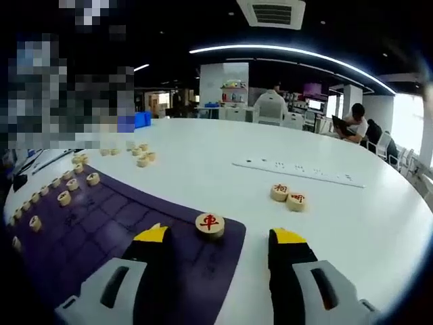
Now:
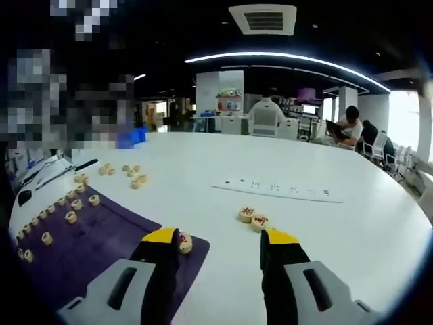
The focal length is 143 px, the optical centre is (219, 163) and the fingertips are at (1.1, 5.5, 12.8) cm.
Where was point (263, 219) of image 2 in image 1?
[300, 196]
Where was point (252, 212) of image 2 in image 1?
[286, 190]
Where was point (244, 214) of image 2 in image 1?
[278, 191]
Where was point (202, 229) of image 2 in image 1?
[232, 208]
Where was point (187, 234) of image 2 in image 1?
[218, 216]
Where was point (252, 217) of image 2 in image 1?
[287, 194]
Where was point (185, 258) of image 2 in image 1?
[214, 244]
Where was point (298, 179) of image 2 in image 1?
[319, 163]
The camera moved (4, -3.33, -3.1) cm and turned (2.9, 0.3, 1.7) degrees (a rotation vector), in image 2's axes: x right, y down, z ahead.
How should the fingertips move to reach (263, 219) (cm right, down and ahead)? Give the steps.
Same point in image 1: (300, 196)
Lens distortion: too large to triangulate
Depth by eye ≈ 18.7 cm
Right of the camera ≈ 6.3 cm
Down from the camera ≈ 8.0 cm
Offset = (right, down, depth) − fingertips = (6.3, 8.0, 18.7) − (1.1, 5.5, 12.8) = (5.2, 2.5, 5.9) cm
Is that point where the fingertips would close? no
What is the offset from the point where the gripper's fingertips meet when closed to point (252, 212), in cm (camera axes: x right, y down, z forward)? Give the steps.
Same point in image 1: (286, 190)
Lens distortion: too large to triangulate
Depth by eye ≈ 20.2 cm
Right of the camera ≈ 4.9 cm
Down from the camera ≈ 7.4 cm
Offset = (right, down, depth) − fingertips = (4.9, 7.4, 20.2) − (1.1, 5.5, 12.8) = (3.8, 1.9, 7.4) cm
Is that point where the fingertips would close? no
